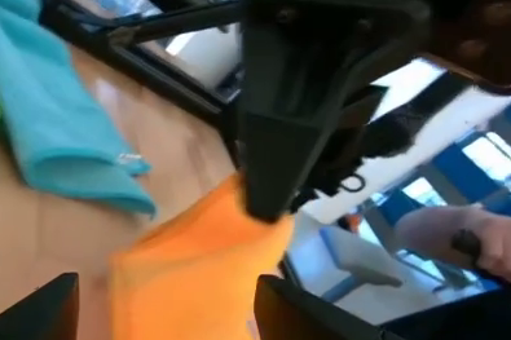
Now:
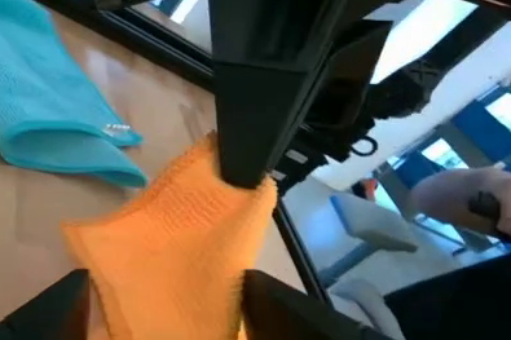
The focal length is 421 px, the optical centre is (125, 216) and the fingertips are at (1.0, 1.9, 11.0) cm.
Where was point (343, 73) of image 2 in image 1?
[346, 124]
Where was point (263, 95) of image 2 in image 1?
[285, 140]
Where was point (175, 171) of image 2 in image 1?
[205, 205]
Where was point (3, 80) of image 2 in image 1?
[29, 109]
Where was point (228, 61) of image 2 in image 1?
[255, 113]
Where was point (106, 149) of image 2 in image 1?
[120, 176]
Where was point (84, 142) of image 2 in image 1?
[100, 170]
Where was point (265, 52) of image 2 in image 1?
[288, 108]
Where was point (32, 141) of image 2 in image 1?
[54, 167]
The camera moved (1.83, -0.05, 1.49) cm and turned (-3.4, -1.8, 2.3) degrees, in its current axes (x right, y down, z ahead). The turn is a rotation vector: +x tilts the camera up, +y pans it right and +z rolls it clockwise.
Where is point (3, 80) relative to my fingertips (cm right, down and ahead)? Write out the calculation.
Same point in image 1: (29, 109)
Lens distortion: small
With the camera's turn undone = (29, 109) rotated by (3.4, 1.8, -2.3) degrees = (37, 87)
Shift in x = 37 - 3 = 34 px
Pixels from centre = 37 - 125 = -88 px
Depth = (focal length × move right - pixels from centre × move ahead) / shift = (421 × 1.83 - (-88) × 1.49) / 34 = (770.43 - (-131.12)) / 34 = 901.55 / 34 = 26.5 cm
Right of the camera = (x - centre x) × depth / focal length = (3 - 125) × 26.5 / 421 = -7.7 cm
Down from the camera = (y - centre y) × depth / focal length = (80 - 216) × 26.5 / 421 = -8.6 cm
From the fingertips = (right, down, depth) - fingertips = (-7.7, -8.6, 26.5) - (1.0, 1.9, 11.0) = (-8.7, -10.5, 15.5) cm
Would the fingertips close on that exact spot? no
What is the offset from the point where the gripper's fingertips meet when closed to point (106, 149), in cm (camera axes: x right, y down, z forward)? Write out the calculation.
Same point in image 1: (120, 176)
Lens distortion: small
With the camera's turn undone = (120, 176) rotated by (3.4, 1.8, -2.3) degrees = (131, 151)
Shift in x = 131 - 106 = 25 px
Pixels from centre = 131 - 125 = 6 px
Depth = (focal length × move right - pixels from centre × move ahead) / shift = (421 × 1.83 - 6 × 1.49) / 25 = (770.43 - 8.94) / 25 = 761.49 / 25 = 30.5 cm
Right of the camera = (x - centre x) × depth / focal length = (106 - 125) × 30.5 / 421 = -1.4 cm
Down from the camera = (y - centre y) × depth / focal length = (149 - 216) × 30.5 / 421 = -4.9 cm
From the fingertips = (right, down, depth) - fingertips = (-1.4, -4.9, 30.5) - (1.0, 1.9, 11.0) = (-2.4, -6.8, 19.5) cm
Would the fingertips close on that exact spot? no
